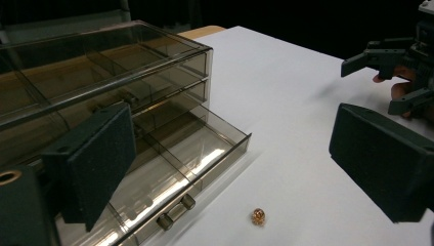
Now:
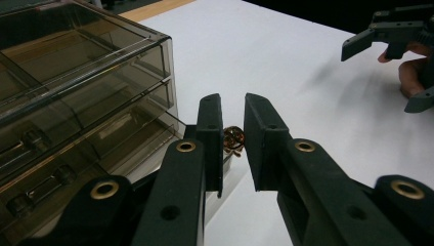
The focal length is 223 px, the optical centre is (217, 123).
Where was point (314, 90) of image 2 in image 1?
[318, 103]
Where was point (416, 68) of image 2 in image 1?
[404, 88]
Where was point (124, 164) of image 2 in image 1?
[165, 139]
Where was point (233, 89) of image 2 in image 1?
[250, 98]
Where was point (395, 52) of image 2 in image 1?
[386, 74]
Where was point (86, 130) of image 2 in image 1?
[152, 104]
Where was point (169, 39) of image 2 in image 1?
[211, 50]
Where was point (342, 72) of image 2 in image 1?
[343, 91]
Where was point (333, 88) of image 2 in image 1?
[334, 103]
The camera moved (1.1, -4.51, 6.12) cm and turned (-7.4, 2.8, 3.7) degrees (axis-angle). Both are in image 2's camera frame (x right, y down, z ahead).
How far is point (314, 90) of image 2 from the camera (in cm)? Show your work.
In image 1: (318, 103)
Lens distortion: small
With the camera's turn undone = (318, 103) rotated by (7.4, -2.8, -3.7) degrees = (305, 68)
Shift in y = 68 - 90 = -22 px
Pixels from centre = 68 - 123 = -55 px
Depth = (focal length × move down - pixels from centre × move ahead) / shift = (223 × (-4.51) - (-55) × 6.12) / (-22) = (-1005.73 - (-336.6)) / (-22) = -669.13 / (-22) = 30.4 cm
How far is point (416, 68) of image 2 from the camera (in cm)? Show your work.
In image 1: (404, 88)
Lens distortion: small
With the camera's turn undone = (404, 88) rotated by (7.4, -2.8, -3.7) degrees = (388, 48)
Shift in x = 388 - 416 = -28 px
Pixels from centre = 388 - 217 = 171 px
Depth = (focal length × move right - pixels from centre × move ahead) / shift = (223 × 1.1 - 171 × 6.12) / (-28) = (245.3 - 1046.52) / (-28) = -801.22 / (-28) = 28.6 cm
